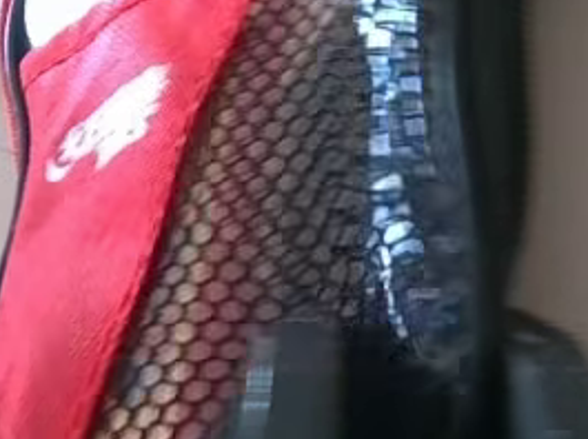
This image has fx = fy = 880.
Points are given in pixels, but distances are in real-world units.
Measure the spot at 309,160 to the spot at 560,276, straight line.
About 4.4 centimetres.

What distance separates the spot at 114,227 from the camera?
The camera is 15.8 centimetres from the spot at 114,227.

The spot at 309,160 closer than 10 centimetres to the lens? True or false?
False.

